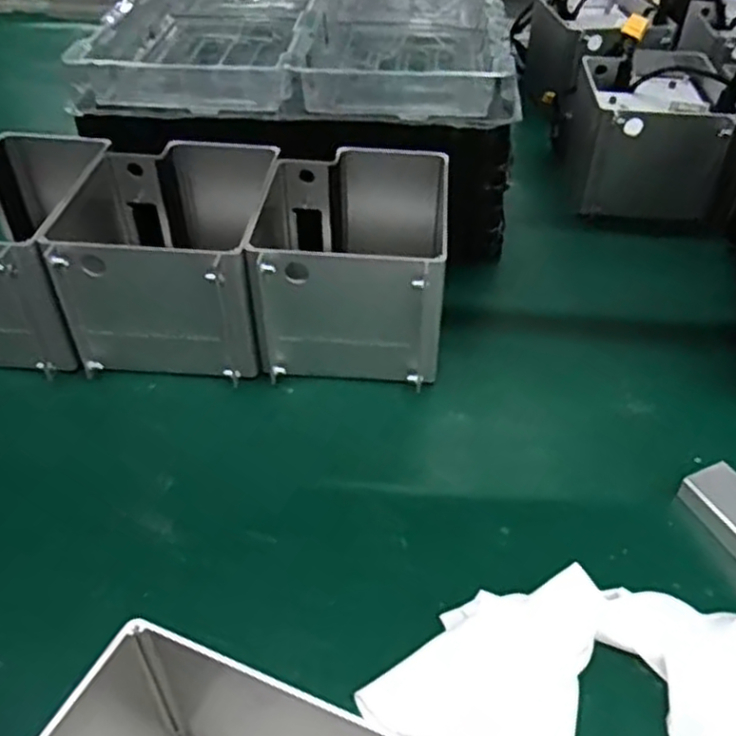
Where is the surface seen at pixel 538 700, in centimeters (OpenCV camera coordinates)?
(8.5, 16.6, 35.2)

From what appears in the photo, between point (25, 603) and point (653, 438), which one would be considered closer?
point (25, 603)

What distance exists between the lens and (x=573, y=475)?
457 millimetres

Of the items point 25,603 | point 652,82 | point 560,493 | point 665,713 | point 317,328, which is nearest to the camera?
point 665,713

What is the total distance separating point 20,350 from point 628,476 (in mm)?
426

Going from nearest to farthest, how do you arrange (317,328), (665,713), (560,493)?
(665,713) → (560,493) → (317,328)

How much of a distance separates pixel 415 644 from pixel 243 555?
11.0 centimetres

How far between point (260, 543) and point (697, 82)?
0.63 meters

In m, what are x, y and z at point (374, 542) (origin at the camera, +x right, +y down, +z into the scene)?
(0.004, 0.103, 0.425)

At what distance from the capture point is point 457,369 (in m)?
0.53

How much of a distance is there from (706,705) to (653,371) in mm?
245

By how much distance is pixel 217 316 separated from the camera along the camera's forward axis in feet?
1.62

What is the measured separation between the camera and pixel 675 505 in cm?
44.3

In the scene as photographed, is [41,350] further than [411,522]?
Yes

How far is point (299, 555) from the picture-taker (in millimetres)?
418

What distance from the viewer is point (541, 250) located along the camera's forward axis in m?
0.67

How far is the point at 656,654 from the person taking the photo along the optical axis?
0.36 m

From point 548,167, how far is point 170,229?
41.4 cm

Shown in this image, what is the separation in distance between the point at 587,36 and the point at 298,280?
512 mm

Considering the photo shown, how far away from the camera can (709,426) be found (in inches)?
19.12

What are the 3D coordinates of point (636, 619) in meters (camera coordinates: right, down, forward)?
(0.143, 0.134, 0.373)

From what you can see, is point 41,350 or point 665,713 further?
point 41,350

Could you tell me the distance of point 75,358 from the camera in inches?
20.77
